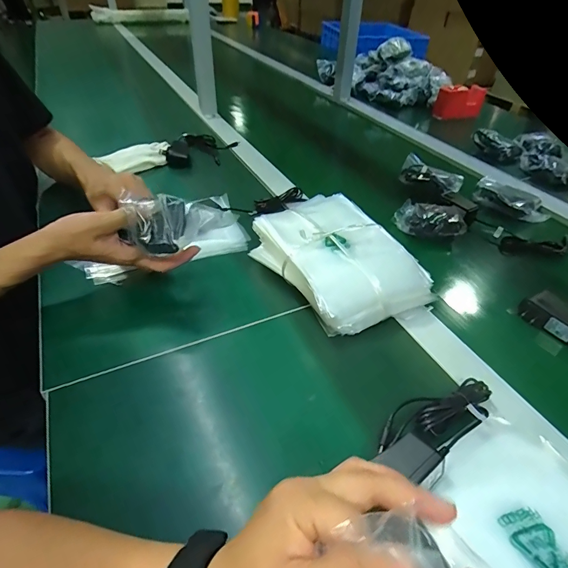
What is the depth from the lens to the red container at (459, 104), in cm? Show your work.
Edges: (434, 103), (484, 102)
Real size across the line of sight: about 14.9 cm
Size in pixels = sqrt((484 - 434)^2 + (103 - 102)^2) = 50 px
Focal length: about 380 px
Depth = focal length * real size / size in pixels = 380 * 14.9 / 50 = 113.2 cm
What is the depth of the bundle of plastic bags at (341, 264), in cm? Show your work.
Edges: (253, 220), (434, 299)
Real size across the line of sight: about 27.2 cm
Size in pixels = sqrt((434 - 253)^2 + (299 - 220)^2) = 197 px
Depth = focal length * real size / size in pixels = 380 * 27.2 / 197 = 52.5 cm
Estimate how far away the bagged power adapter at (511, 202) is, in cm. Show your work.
Edges: (475, 187), (550, 216)
Real size across the line of sight: about 15.4 cm
Size in pixels = sqrt((550 - 475)^2 + (216 - 187)^2) = 80 px
Depth = focal length * real size / size in pixels = 380 * 15.4 / 80 = 73.2 cm
